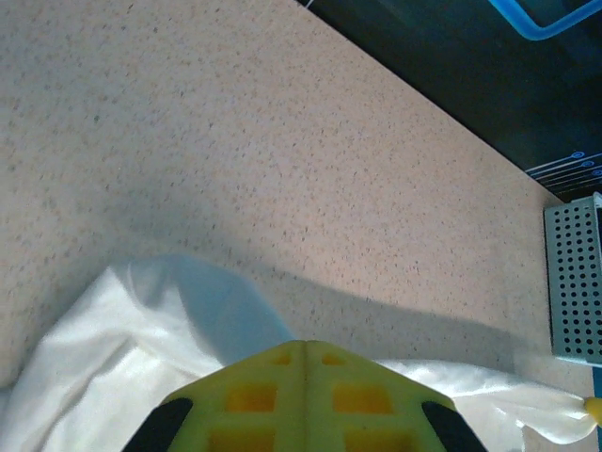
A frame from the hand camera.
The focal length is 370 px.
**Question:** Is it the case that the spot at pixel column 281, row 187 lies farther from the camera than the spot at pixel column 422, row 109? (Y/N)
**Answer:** N

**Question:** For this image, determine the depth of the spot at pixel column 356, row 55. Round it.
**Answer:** Approx. 47 cm

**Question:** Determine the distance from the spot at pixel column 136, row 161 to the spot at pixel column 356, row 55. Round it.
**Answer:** Approx. 32 cm

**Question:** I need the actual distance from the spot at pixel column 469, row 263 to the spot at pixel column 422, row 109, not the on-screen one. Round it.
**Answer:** Approx. 23 cm

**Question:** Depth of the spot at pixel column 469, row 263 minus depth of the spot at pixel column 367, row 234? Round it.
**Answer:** Approx. 10 cm

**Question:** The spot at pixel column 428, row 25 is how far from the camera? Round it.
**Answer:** Approx. 44 cm

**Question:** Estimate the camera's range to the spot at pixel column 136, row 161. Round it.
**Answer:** Approx. 30 cm

